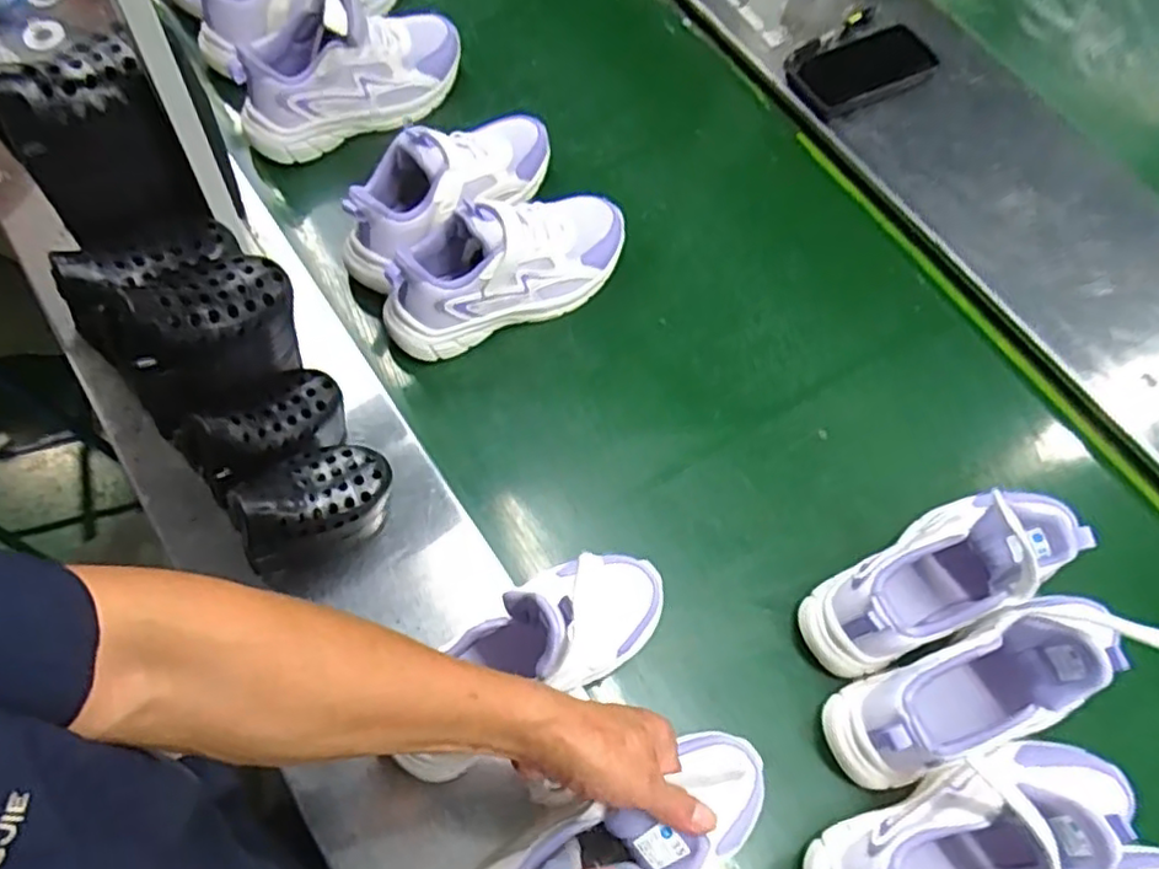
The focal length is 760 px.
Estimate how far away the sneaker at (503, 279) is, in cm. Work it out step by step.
Edge pixels: (382, 314), (624, 221)
Real size across the view ≈ 24.7 cm
Size in the image = √((624 - 382)² + (314 - 221)²) = 259 px
Distance from the camera = focal length · real size / size in the image = 760 · 24.7 / 259 = 72.5 cm
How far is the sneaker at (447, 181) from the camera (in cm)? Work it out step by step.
Edge pixels: (343, 257), (544, 124)
Real size across the view ≈ 23.3 cm
Size in the image = √((544 - 343)² + (257 - 124)²) = 241 px
Distance from the camera = focal length · real size / size in the image = 760 · 23.3 / 241 = 73.5 cm
